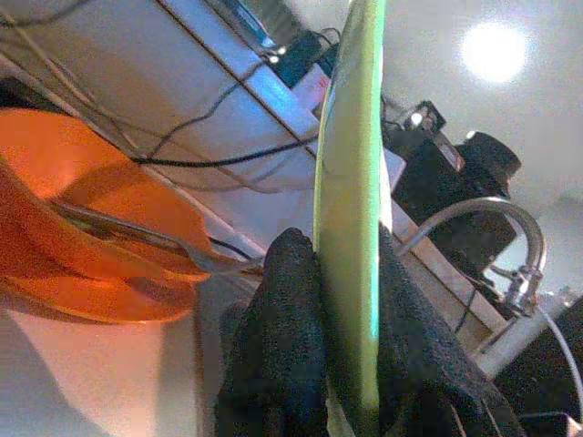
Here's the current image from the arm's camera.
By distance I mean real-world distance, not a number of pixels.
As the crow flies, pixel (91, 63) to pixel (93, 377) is 34.7 cm.
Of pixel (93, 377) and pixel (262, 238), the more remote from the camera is pixel (262, 238).
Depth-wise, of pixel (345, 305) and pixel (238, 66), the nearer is pixel (345, 305).
